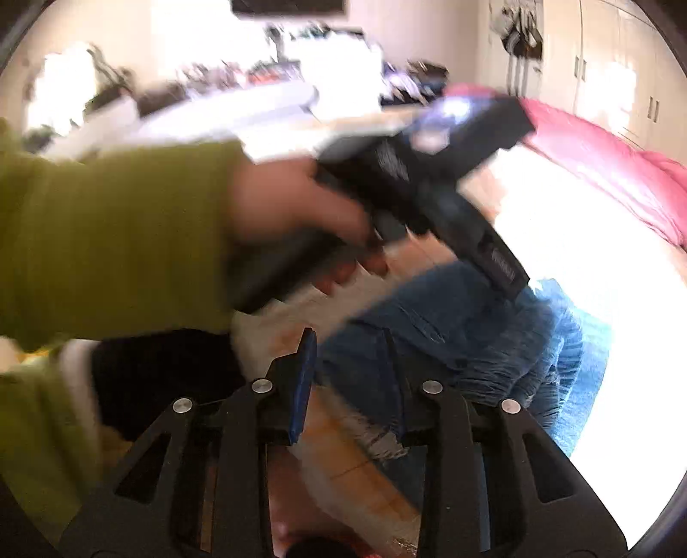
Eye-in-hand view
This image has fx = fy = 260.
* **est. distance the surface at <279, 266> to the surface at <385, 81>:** 74.7 inches
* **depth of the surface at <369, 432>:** 6.4 inches
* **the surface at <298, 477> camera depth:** 5.6 inches
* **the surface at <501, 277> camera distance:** 5.6 inches
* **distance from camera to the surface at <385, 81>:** 57.5 inches
